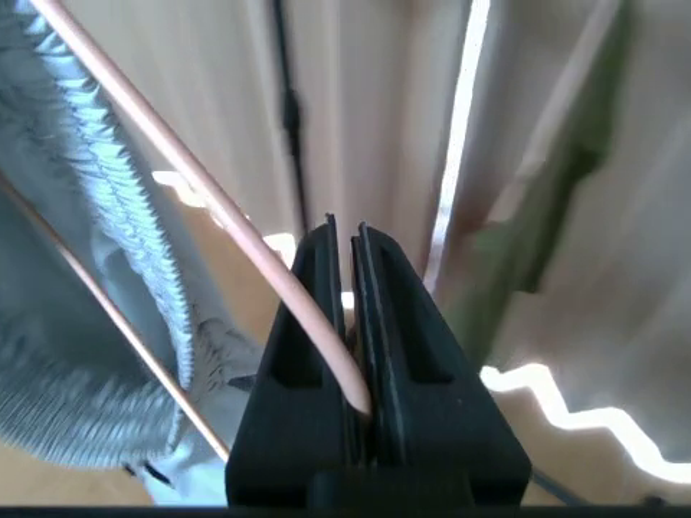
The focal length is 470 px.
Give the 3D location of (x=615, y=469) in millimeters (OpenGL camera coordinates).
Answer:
(553, -435, -1002)

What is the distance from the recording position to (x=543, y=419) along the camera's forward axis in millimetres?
1062

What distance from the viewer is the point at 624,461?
3.298 feet

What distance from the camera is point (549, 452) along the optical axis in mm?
1038

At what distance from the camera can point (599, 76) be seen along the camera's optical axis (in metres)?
0.514

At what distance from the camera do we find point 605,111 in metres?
0.540

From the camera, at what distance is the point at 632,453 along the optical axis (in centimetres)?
100.0

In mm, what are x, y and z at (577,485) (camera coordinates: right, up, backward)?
(475, -466, -993)

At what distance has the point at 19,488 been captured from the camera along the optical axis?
108.0 centimetres

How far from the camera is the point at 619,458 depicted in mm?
1009

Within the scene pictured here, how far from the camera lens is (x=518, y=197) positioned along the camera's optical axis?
68.5 centimetres
